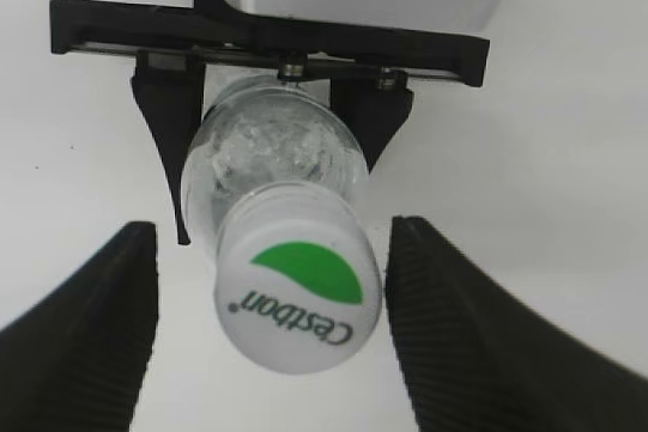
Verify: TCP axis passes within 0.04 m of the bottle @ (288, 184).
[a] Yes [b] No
[a]
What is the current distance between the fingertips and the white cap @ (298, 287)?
2.2 cm
